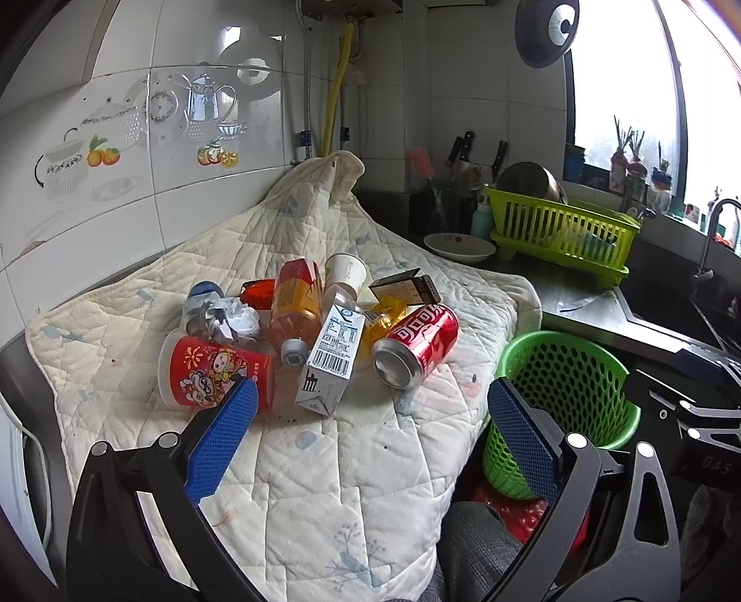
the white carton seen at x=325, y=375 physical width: 1.6 in.
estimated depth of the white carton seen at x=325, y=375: 9.7 in.
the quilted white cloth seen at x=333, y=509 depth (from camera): 7.3 in.
